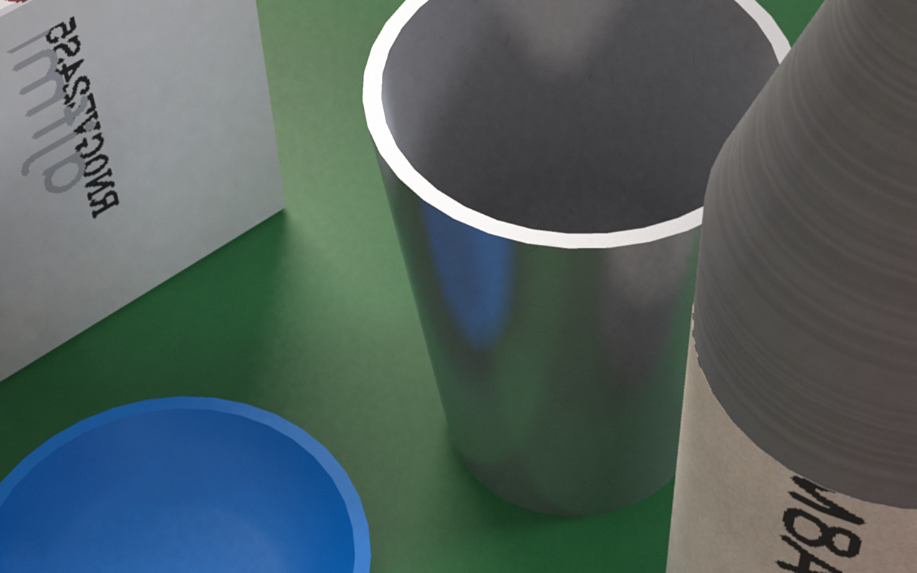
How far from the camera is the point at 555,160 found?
38.9 cm

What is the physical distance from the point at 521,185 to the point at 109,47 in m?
0.086

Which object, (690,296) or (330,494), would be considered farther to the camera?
(330,494)

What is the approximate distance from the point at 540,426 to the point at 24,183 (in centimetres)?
11.3

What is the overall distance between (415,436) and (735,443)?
0.146 metres

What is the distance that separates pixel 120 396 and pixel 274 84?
0.097m

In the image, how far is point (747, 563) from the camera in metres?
0.281

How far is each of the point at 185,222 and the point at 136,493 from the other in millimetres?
65

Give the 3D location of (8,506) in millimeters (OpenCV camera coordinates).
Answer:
(-88, 43, 379)

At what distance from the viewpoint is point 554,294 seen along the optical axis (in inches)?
12.68

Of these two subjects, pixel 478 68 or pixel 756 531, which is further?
pixel 478 68

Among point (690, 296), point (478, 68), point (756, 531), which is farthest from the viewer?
point (478, 68)

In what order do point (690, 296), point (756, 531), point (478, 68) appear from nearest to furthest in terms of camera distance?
1. point (756, 531)
2. point (690, 296)
3. point (478, 68)

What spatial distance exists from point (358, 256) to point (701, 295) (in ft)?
0.597

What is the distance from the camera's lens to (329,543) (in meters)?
0.377

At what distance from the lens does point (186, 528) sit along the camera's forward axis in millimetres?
386

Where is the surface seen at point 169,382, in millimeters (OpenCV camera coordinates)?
(-62, 21, 415)

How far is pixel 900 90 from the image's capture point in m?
0.219

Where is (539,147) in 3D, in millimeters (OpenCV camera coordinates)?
(16, -28, 386)

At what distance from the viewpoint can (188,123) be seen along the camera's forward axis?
0.405 metres

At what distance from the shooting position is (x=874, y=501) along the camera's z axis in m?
0.254

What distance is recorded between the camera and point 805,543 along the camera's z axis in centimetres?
26.7
